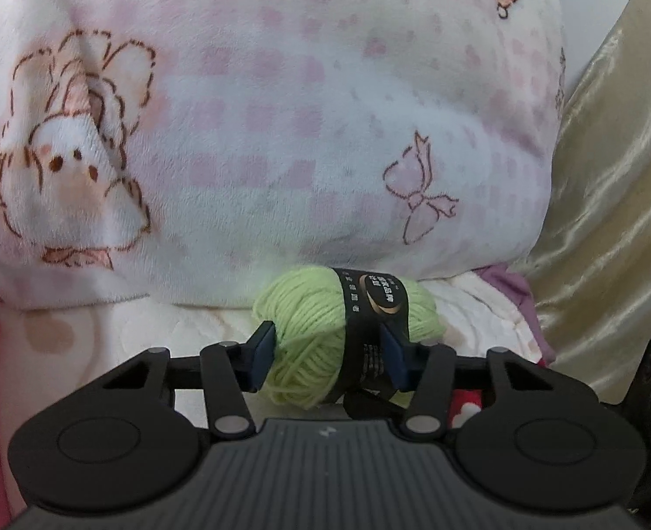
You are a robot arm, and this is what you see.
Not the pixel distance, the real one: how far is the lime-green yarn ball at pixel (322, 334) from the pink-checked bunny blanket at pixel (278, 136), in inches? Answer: The straight-line distance between the lime-green yarn ball at pixel (322, 334) and the pink-checked bunny blanket at pixel (278, 136) is 3.9 inches.
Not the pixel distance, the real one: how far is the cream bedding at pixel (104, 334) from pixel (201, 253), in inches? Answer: The straight-line distance between the cream bedding at pixel (104, 334) and pixel (201, 253) is 2.9 inches.
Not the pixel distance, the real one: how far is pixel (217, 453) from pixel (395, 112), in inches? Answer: The straight-line distance between pixel (217, 453) and pixel (395, 112) is 7.6 inches.
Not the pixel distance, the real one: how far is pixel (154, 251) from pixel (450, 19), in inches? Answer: The straight-line distance between pixel (154, 251) and pixel (450, 19) is 9.3 inches.
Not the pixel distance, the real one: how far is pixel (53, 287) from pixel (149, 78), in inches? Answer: The straight-line distance between pixel (53, 287) and pixel (149, 78) is 4.9 inches.
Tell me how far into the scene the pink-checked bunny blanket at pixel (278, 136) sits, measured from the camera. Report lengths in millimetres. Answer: The depth of the pink-checked bunny blanket at pixel (278, 136) is 158 millimetres.
